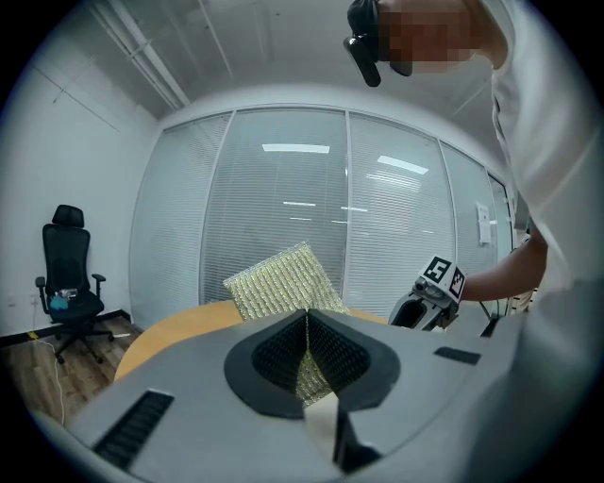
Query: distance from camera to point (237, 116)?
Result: about 112.1 centimeters
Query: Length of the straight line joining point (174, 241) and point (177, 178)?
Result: about 61.9 centimeters
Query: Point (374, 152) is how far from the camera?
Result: about 107.6 centimeters
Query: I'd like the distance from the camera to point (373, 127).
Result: about 110.8 centimeters
